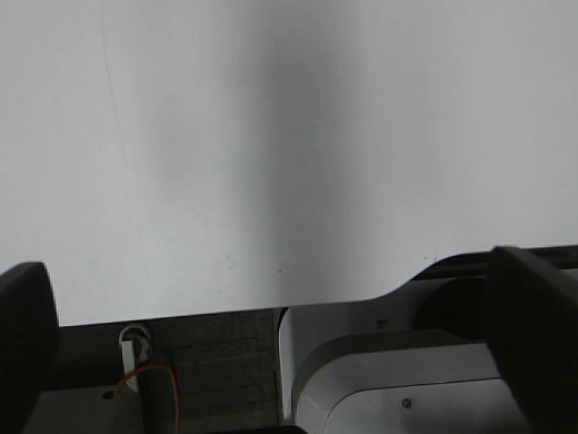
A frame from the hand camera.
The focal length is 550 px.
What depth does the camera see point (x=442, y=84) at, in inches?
Its depth is about 12.3 in.
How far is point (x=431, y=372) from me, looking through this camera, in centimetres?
It's roughly 55.2 cm from the lens.
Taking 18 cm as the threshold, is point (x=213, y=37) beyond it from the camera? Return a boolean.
true
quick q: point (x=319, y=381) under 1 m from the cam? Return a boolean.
true
